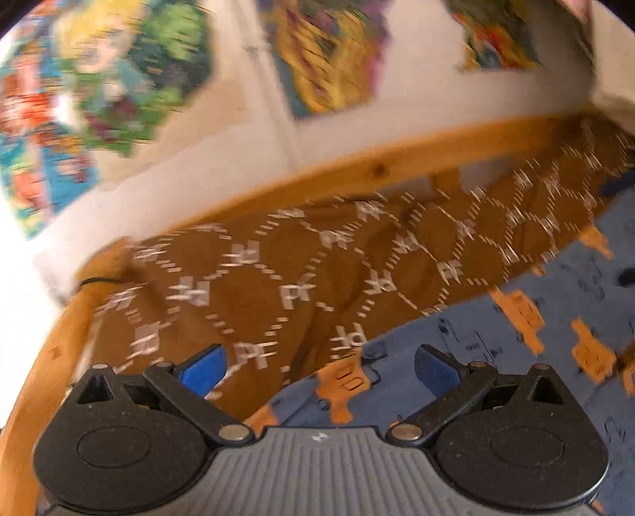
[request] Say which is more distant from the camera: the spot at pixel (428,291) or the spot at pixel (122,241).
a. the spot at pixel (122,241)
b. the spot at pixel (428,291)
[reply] a
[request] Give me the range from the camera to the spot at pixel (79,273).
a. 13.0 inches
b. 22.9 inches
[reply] a
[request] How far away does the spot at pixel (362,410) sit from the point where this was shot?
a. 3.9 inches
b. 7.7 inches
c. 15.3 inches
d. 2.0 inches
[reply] b
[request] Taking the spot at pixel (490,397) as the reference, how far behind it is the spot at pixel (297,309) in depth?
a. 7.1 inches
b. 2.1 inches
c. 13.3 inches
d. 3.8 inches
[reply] a
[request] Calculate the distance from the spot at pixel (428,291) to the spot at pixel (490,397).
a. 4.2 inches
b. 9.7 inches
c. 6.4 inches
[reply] b
